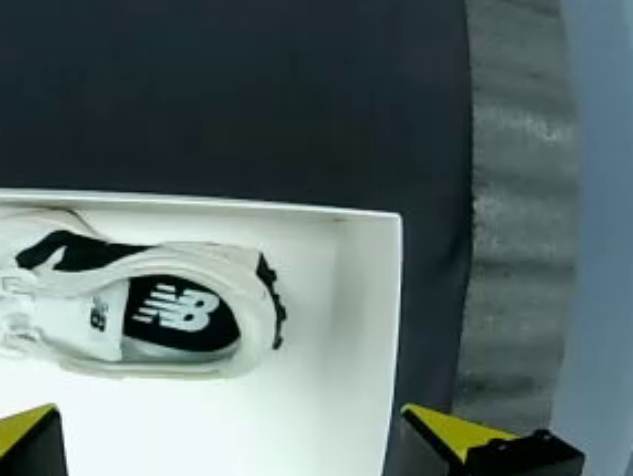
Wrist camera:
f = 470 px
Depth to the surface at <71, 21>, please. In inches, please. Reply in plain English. Roughly 13.2 in from the viewpoint.
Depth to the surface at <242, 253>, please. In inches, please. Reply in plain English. Roughly 13.8 in from the viewpoint.
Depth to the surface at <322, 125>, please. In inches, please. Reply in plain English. Roughly 14.5 in from the viewpoint.
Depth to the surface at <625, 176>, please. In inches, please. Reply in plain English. Roughly 16.7 in from the viewpoint.
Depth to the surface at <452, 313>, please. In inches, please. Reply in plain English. Roughly 15.3 in from the viewpoint.
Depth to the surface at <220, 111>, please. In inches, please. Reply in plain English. Roughly 14.0 in from the viewpoint.
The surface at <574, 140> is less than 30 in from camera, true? Yes
